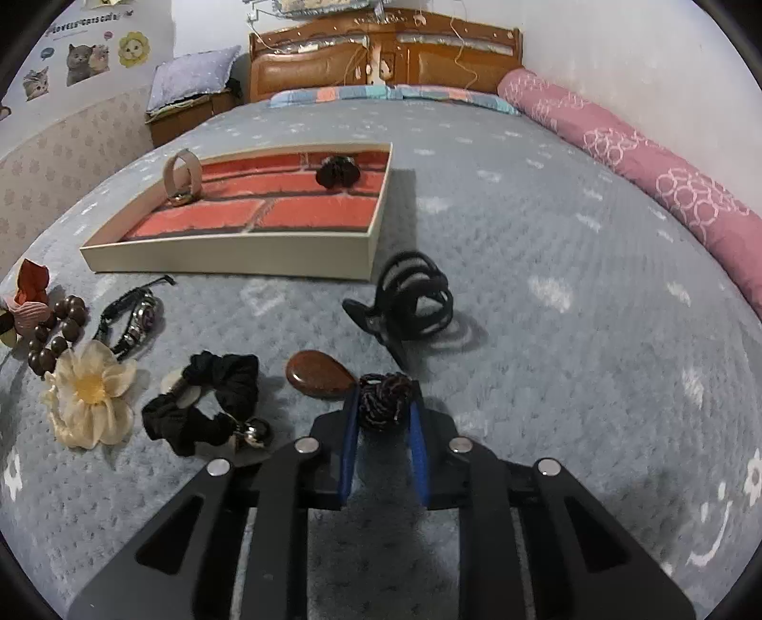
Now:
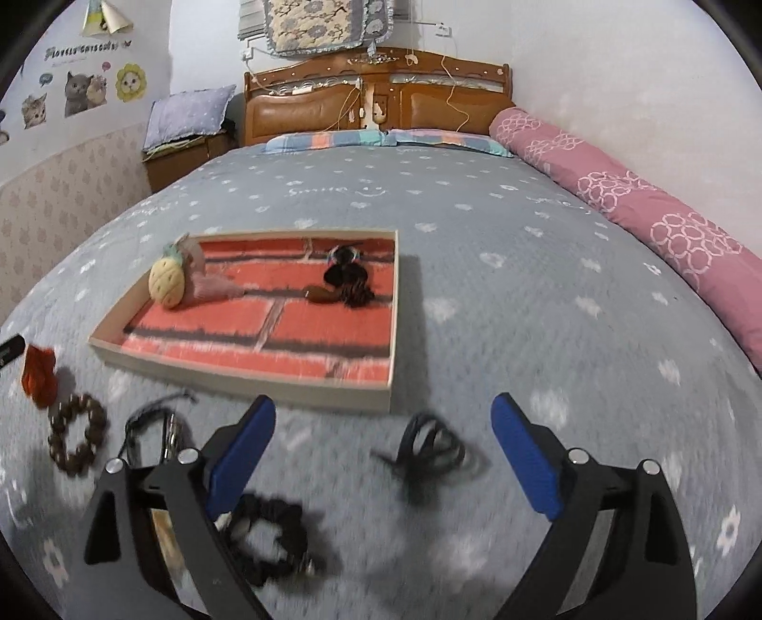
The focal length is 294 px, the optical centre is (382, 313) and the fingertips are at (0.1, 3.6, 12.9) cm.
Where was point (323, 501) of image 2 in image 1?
[285, 366]
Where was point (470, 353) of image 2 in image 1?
[463, 237]
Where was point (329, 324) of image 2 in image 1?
[317, 212]
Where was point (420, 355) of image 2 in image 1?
[409, 236]
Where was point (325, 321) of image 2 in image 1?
[313, 211]
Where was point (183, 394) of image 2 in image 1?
[163, 278]
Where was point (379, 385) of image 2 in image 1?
[359, 234]
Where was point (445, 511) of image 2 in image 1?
[429, 381]
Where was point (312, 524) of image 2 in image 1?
[268, 392]
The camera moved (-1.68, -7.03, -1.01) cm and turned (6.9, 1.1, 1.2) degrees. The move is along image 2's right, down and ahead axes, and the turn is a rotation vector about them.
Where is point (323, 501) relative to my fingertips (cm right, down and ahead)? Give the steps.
In image 1: (285, 366)
Lens distortion: too large to triangulate
Depth by eye ≈ 15.2 cm
Right of the camera ≈ -3.6 cm
Down from the camera ≈ 11.6 cm
Offset = (right, down, depth) - fingertips = (-3.6, 11.6, 15.2) - (0.1, 3.6, 12.9) = (-3.7, 8.0, 2.3) cm
Between the fingers? no
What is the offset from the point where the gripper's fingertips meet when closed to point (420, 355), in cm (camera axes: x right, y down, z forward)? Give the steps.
In image 1: (409, 236)
Lens distortion: small
Without the rotation = (409, 236) rotated by (-6.9, -1.1, -1.2) degrees = (402, 272)
Disparity in y = 272 - 355 = -83 px
Pixels from centre = 272 - 313 = -41 px
Depth = (focal length × move down - pixels from centre × move ahead) / disparity = (294 × (-7.03) - (-41) × (-1.01)) / (-83) = (-2066.82 - 41.41) / (-83) = -2108.23 / (-83) = 25.4 cm
Right of the camera = (x - centre x) × depth / focal length = (420 - 382) × 25.4 / 294 = 3.3 cm
Down from the camera = (y - centre y) × depth / focal length = (355 - 313) × 25.4 / 294 = 3.6 cm
Offset = (right, down, depth) - fingertips = (3.3, 3.6, 25.4) - (0.1, 3.6, 12.9) = (3.2, 0.0, 12.5) cm
Between the fingers? no
